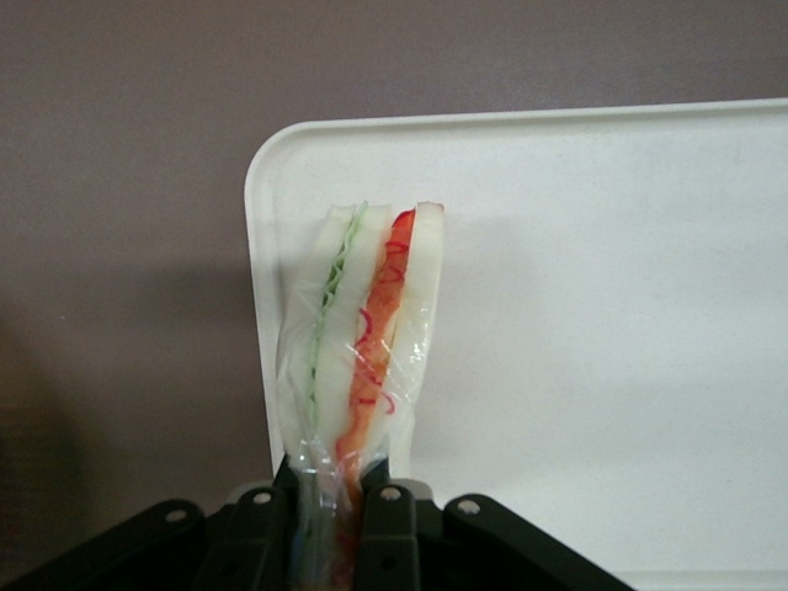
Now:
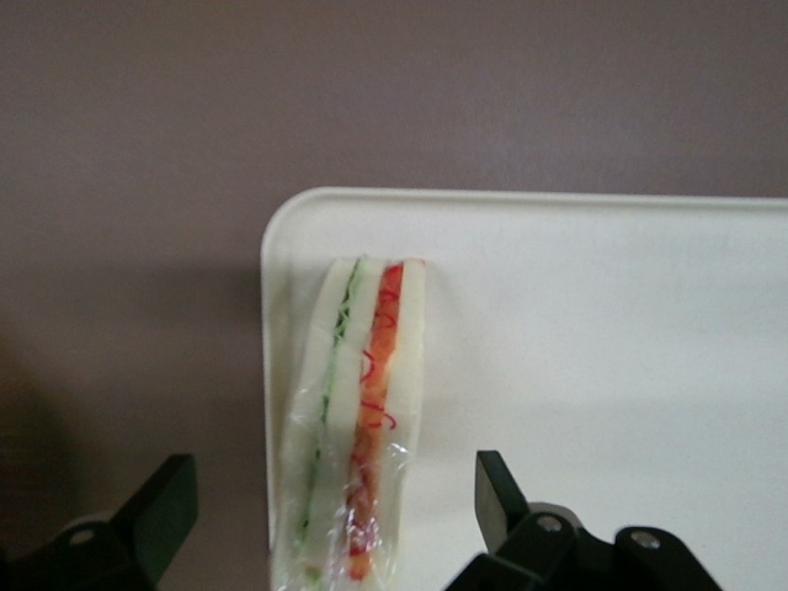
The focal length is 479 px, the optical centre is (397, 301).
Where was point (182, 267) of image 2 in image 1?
[165, 221]
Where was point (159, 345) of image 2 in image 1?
[148, 304]
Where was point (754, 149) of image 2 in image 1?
[766, 46]
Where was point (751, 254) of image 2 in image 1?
[767, 163]
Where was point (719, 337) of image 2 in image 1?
[735, 257]
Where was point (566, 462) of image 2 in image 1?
[579, 400]
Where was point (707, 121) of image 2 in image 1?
[712, 19]
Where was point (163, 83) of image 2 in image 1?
[128, 24]
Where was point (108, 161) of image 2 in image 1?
[79, 114]
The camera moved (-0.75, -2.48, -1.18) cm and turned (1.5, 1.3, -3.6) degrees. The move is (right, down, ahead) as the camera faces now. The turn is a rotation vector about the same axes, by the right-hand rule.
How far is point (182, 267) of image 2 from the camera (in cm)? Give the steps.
Match in image 1: (165, 221)
Lens distortion: small
Without the rotation = (165, 221) rotated by (-1.5, -1.3, 3.6) degrees = (158, 218)
Parallax in y = 218 − 267 = -49 px
Pixels from centre = 218 − 301 = -83 px
Depth = (focal length × move down − pixels from centre × move ahead) ÷ parallax = (479 × (-2.48) − (-83) × (-1.18)) ÷ (-49) = (-1187.92 − 97.94) ÷ (-49) = -1285.86 ÷ (-49) = 26.2 cm
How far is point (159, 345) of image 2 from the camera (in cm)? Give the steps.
Match in image 1: (148, 304)
Lens distortion: small
Without the rotation = (148, 304) rotated by (-1.5, -1.3, 3.6) degrees = (134, 300)
Parallax in y = 300 − 345 = -45 px
Pixels from centre = 300 − 301 = -1 px
Depth = (focal length × move down − pixels from centre × move ahead) ÷ parallax = (479 × (-2.48) − (-1) × (-1.18)) ÷ (-45) = (-1187.92 − 1.18) ÷ (-45) = -1189.1 ÷ (-45) = 26.4 cm
